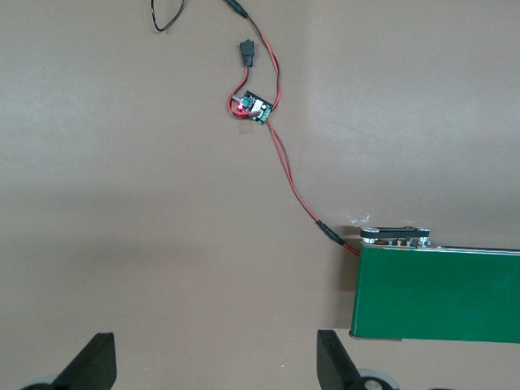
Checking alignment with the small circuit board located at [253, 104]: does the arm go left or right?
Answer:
right
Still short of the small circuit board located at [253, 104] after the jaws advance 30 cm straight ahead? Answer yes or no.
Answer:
Yes.
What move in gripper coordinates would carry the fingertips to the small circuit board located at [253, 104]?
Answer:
Right by 3.1 cm, up by 19.4 cm, forward by 39.6 cm.
